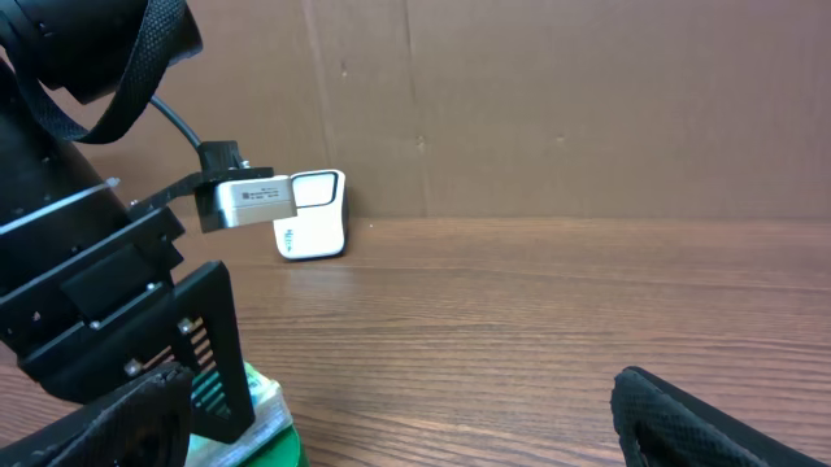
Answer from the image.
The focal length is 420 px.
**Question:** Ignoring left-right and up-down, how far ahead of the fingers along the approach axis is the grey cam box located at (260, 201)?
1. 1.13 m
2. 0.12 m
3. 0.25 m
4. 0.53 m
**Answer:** 2. 0.12 m

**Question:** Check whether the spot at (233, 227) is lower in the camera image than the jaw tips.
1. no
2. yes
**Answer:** 1. no

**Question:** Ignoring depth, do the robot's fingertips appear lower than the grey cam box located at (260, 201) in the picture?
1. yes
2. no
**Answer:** 1. yes

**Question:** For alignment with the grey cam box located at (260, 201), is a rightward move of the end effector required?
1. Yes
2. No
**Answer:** 2. No

